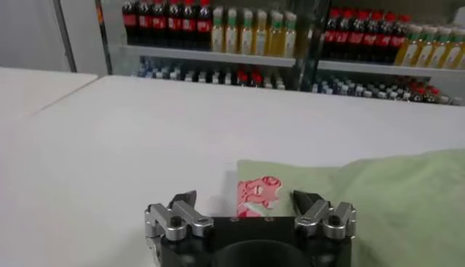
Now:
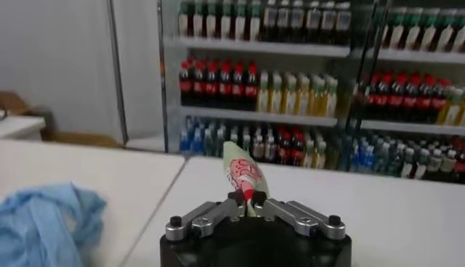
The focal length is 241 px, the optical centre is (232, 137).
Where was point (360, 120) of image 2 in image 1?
[317, 60]
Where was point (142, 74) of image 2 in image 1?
[88, 15]
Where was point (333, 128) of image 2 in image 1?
[291, 69]
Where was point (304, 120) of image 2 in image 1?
[262, 60]
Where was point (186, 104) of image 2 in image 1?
[132, 42]
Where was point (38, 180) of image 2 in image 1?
out of view
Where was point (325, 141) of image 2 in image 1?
[284, 85]
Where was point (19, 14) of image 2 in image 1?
out of view
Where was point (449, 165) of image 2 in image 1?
hidden
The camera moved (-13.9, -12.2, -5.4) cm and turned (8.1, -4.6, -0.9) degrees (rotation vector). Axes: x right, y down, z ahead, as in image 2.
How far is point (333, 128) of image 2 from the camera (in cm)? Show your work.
In image 1: (291, 69)
Lens distortion: small
Without the rotation = (291, 69) rotated by (-8.1, 4.6, 0.9) degrees = (311, 105)
Shift in y = 105 - 128 = -23 px
Pixels from centre = 105 - 137 = -32 px
Depth = (focal length × move down - pixels from centre × move ahead) / shift = (241 × (-12.2) - (-32) × (-5.4)) / (-23) = (-2940.2 - 172.8) / (-23) = -3113 / (-23) = 135.3 cm
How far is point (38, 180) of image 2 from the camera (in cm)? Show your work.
In image 1: out of view, so can't triangulate
Estimated depth ≈ 51.9 cm
